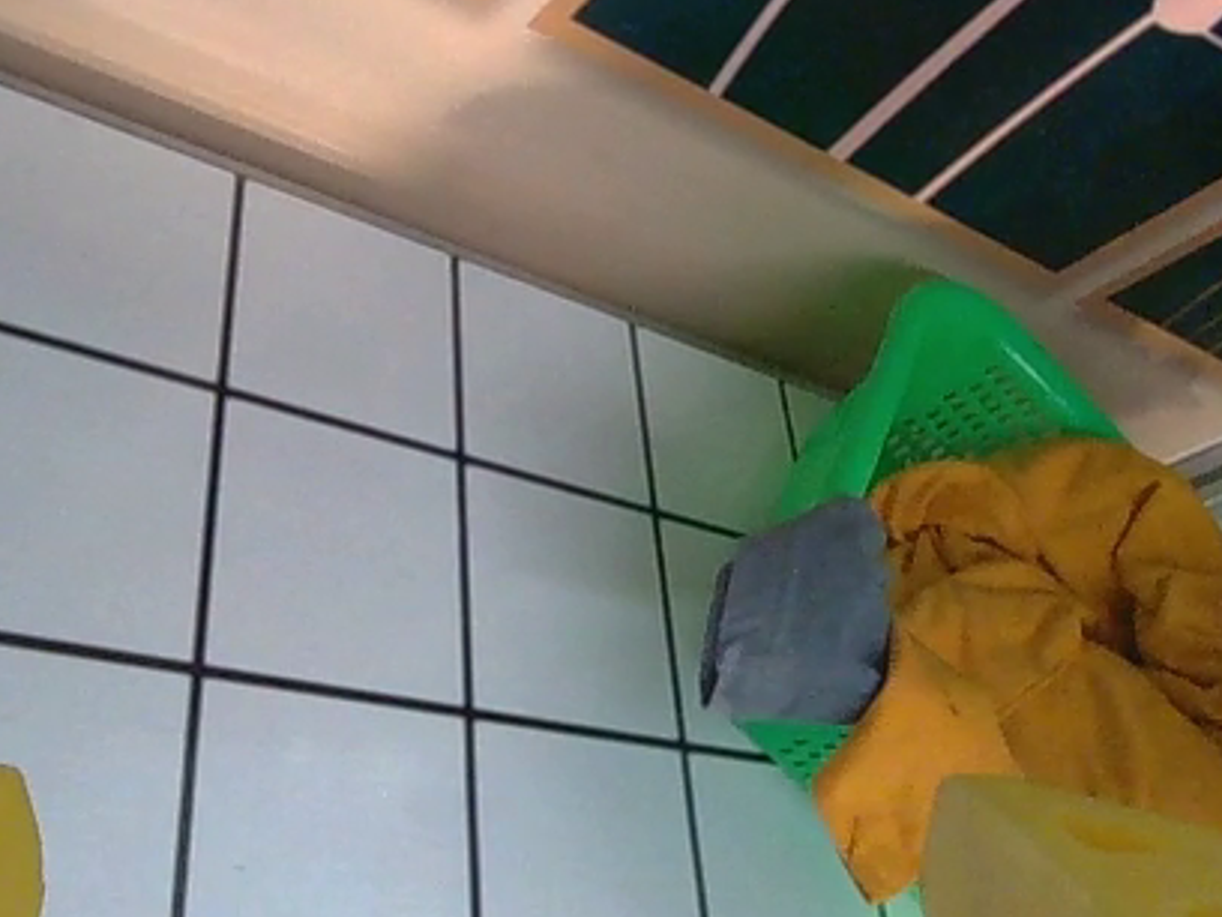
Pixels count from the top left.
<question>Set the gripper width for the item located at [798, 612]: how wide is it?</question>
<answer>0.057 m.</answer>
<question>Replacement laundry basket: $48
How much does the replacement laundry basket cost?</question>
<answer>$48</answer>
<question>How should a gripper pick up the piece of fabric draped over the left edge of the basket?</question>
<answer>Pinch a loose fold of the fabric gently and lift it slowly so the basket doesn't tip.</answer>
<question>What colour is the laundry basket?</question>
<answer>The basket is bright green.</answer>
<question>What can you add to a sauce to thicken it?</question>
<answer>A cornstarch and water slurry</answer>
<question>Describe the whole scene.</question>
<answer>A plastic basket with holes in its sides stands on a floor of pale square tiles with dark grout lines, next to a light-coloured wall. It is full of crumpled orange cloth, with a grey-blue piece hanging over one side. Dark panels with light bars between them are visible at the top right, and yellow gripper parts show along the bottom.</answer>
